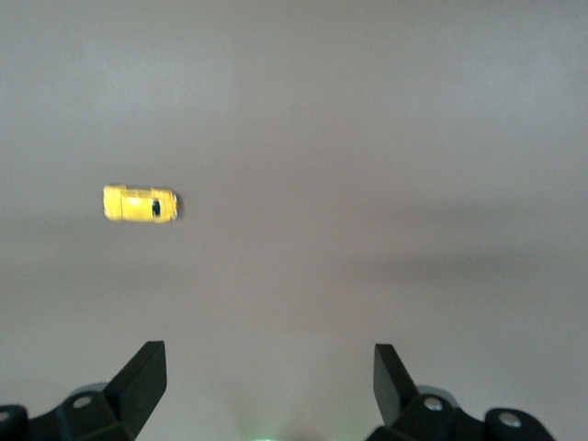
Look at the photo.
(1) Locate the car and estimate the distance from the camera (centimeters).
Solution: (140, 204), 49.7 centimetres
